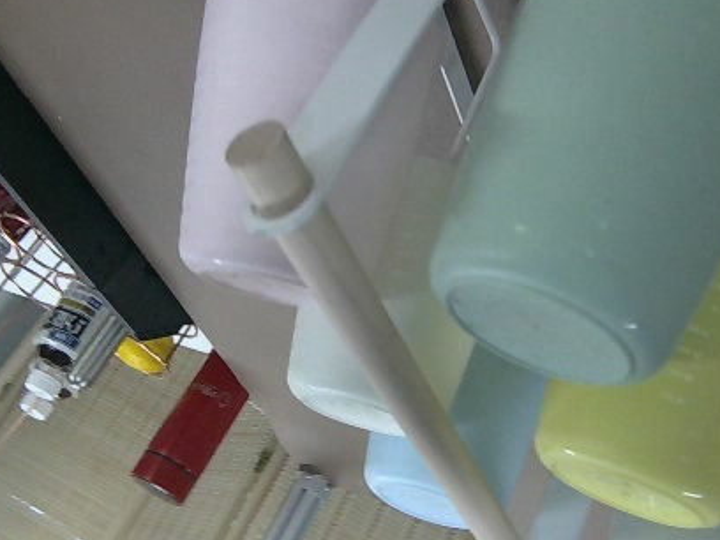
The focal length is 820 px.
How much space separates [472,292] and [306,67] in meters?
0.080

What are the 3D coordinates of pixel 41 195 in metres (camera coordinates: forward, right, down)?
(0.593, -0.230, -0.054)

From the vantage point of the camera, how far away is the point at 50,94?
542mm

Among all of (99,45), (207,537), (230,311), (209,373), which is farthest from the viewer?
(207,537)

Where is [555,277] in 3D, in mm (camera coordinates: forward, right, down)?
(165, 39, 2)

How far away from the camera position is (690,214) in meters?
0.169

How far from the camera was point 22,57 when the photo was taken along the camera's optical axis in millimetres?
522

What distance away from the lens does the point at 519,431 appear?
0.312 metres

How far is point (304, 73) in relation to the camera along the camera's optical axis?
222mm

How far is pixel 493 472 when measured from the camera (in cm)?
30.8

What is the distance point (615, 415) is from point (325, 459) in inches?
27.59

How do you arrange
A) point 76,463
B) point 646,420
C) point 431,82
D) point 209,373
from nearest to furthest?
point 646,420 → point 431,82 → point 209,373 → point 76,463

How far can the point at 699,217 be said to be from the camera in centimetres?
17.0

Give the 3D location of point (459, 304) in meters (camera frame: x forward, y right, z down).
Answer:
(0.194, 0.023, 0.008)

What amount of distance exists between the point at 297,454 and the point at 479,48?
65.8 cm

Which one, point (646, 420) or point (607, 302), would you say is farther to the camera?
point (646, 420)

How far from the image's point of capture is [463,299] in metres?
0.190

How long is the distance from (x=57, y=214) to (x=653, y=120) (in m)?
0.522

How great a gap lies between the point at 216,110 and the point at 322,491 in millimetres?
767

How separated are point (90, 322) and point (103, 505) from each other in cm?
104.6

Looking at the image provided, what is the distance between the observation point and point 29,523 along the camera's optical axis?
1.666 metres

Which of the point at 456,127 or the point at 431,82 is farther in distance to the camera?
the point at 456,127

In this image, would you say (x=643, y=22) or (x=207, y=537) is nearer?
(x=643, y=22)
